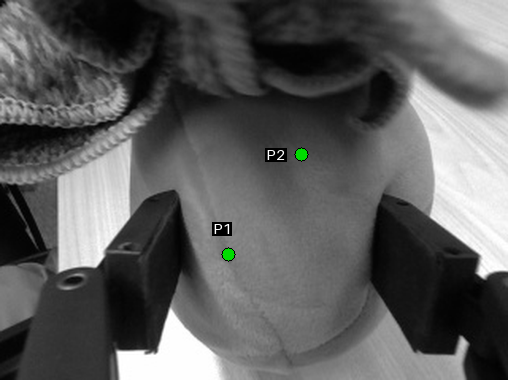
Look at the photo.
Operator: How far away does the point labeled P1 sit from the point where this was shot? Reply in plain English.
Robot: Close to 8.1 cm.
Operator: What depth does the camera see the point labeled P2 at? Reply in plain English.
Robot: Roughly 8.3 cm from the viewpoint.
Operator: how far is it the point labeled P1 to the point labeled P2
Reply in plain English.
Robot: That's roughly 3.0 cm.
